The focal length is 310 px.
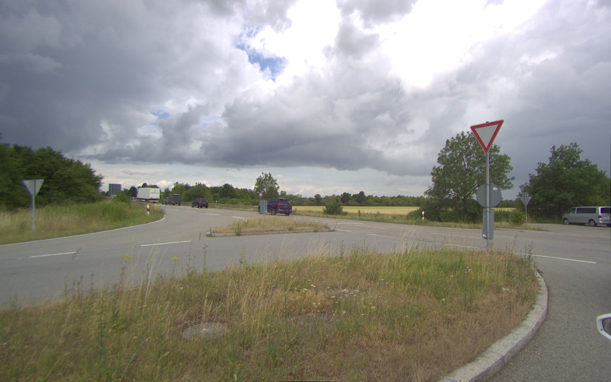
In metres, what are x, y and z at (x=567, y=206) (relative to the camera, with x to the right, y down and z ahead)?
(34.98, 1.69, 42.22)

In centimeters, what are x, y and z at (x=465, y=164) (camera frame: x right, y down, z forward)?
(1562, -272, 3105)

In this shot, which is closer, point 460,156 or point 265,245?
point 265,245

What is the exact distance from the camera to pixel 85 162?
35929 mm

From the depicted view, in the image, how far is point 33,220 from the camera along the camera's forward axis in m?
14.3

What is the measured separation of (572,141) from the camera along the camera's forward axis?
37.9m

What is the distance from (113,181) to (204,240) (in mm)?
59906

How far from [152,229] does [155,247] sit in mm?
4981

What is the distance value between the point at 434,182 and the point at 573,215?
675 inches

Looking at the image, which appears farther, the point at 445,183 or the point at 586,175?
the point at 586,175

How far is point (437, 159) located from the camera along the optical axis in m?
30.6

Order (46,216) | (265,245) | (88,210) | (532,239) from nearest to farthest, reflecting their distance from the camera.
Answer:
1. (265,245)
2. (532,239)
3. (46,216)
4. (88,210)

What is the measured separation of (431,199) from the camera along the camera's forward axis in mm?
32763

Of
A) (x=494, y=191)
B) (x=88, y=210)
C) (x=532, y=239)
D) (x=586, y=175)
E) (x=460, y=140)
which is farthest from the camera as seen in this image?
(x=586, y=175)

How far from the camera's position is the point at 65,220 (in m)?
15.6

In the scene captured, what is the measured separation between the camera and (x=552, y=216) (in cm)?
3787

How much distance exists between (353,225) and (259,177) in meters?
39.3

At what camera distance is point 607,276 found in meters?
6.38

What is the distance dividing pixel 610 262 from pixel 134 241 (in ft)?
43.7

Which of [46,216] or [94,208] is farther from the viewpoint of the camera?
[94,208]

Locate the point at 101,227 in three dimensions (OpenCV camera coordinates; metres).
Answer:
(-9.80, 1.57, 14.92)

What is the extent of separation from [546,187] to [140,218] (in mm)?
42762

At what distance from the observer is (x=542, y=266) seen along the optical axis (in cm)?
698
